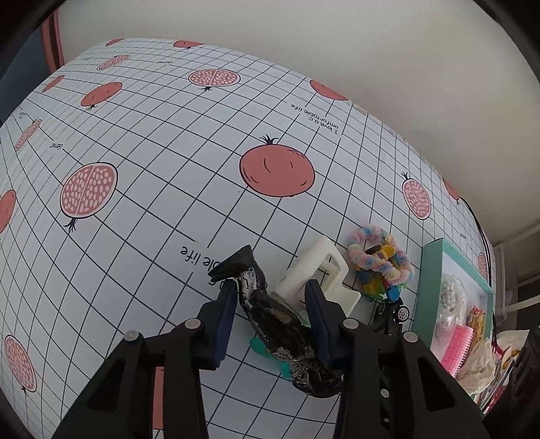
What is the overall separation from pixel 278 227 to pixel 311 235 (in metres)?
0.03

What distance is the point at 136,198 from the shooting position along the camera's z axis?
0.14m

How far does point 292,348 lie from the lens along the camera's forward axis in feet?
0.30

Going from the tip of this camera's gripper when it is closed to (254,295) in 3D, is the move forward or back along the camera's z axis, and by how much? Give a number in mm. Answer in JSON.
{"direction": "back", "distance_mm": 28}

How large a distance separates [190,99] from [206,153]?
0.10 metres

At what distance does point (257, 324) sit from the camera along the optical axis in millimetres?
100

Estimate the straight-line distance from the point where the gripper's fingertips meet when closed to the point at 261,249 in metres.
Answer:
0.03

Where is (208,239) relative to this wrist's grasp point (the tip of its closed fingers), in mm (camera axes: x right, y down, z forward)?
(-44, -30, 16)

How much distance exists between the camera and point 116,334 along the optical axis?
0.343 feet

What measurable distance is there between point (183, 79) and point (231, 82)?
6.7cm

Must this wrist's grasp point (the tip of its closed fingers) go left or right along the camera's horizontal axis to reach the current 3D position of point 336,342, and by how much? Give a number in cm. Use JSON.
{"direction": "right", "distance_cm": 2.6}

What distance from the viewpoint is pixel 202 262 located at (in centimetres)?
14.0

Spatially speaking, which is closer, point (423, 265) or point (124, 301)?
point (124, 301)

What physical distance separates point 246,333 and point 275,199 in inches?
4.22

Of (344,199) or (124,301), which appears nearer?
(124,301)

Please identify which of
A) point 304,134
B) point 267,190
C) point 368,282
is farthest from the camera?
point 304,134

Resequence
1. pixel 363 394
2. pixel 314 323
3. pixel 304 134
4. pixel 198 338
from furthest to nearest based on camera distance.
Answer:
pixel 304 134
pixel 314 323
pixel 198 338
pixel 363 394

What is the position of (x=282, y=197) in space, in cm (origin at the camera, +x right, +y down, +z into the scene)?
(1.1, -2.9, 17.4)

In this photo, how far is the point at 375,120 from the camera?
27.0cm

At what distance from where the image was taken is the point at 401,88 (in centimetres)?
25.4

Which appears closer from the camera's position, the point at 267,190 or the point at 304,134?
the point at 267,190

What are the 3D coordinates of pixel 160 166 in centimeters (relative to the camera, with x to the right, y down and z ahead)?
(-9.4, -5.7, 15.7)

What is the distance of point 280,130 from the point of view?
0.669 ft

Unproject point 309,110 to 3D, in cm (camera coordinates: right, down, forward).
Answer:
(5.2, -15.7, 23.2)

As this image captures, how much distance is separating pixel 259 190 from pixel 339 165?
0.10 meters

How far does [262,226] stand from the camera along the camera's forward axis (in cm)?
16.0

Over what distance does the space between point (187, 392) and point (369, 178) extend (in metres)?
0.24
